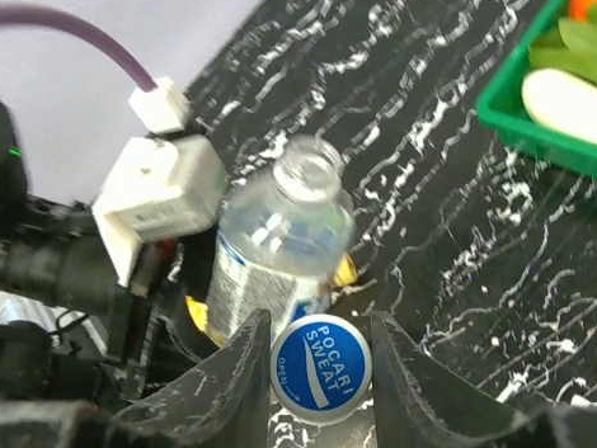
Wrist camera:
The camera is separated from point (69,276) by 26.8 cm.
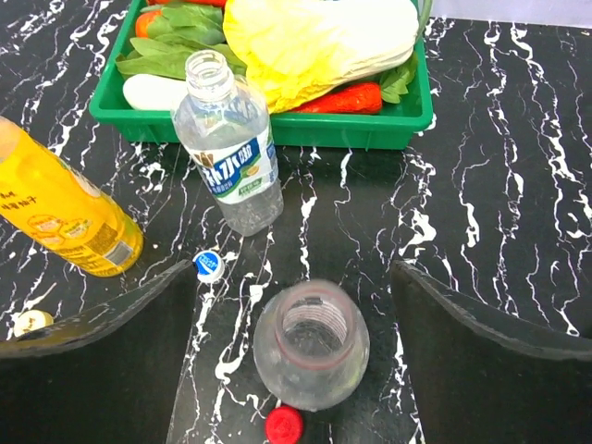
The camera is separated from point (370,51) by 36.8 cm.
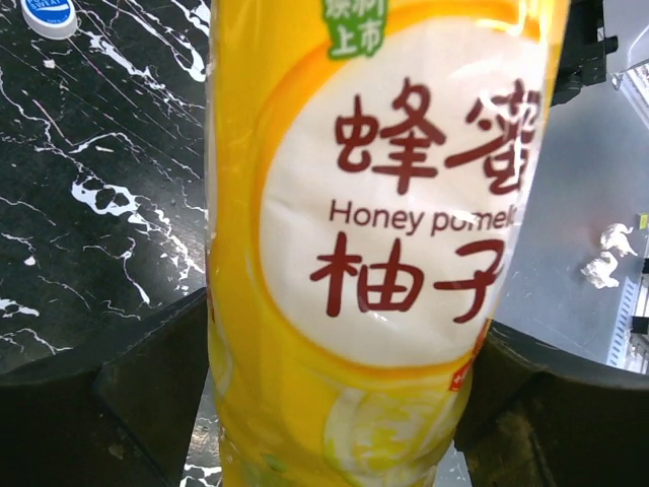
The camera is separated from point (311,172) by 6.5 cm.
